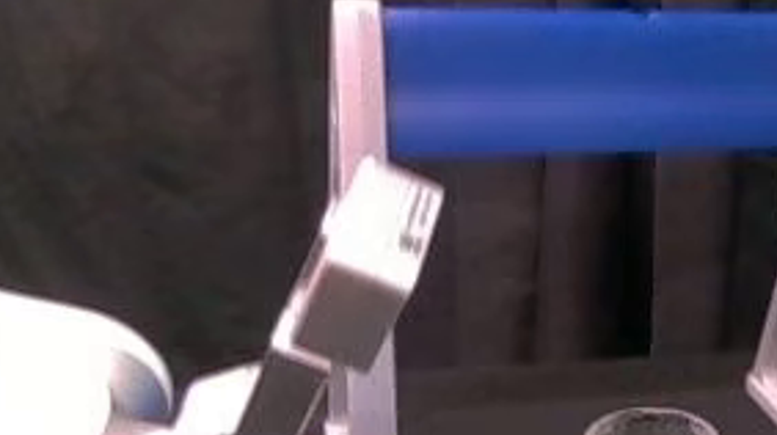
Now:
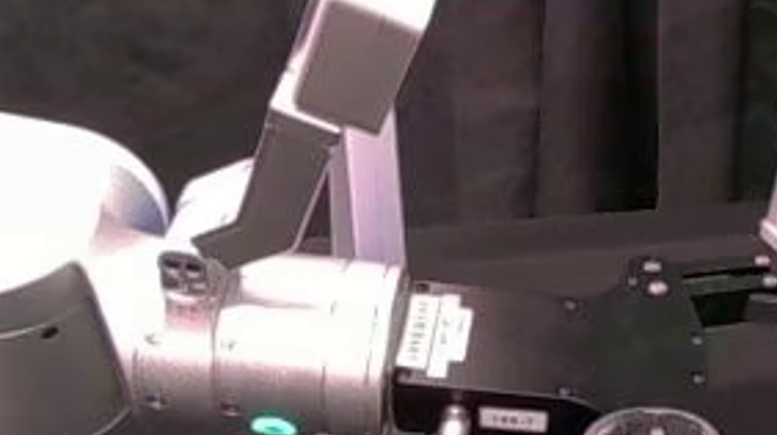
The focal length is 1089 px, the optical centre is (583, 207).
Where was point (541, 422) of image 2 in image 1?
out of view
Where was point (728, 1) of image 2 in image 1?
[721, 161]
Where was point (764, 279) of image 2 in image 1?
out of view
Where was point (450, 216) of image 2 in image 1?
[449, 339]
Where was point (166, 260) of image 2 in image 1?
out of view
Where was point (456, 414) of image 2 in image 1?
out of view
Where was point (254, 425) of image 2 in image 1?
out of view
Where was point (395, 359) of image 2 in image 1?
out of view
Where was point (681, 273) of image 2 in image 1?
out of view
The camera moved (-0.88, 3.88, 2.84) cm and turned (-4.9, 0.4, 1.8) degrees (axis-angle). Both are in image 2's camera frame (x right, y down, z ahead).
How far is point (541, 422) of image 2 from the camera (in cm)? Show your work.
Match in image 1: out of view, so can't triangulate
Estimated depth: about 33.2 cm
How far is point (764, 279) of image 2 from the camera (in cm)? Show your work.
Match in image 1: out of view, so can't triangulate
Estimated depth: about 37.8 cm
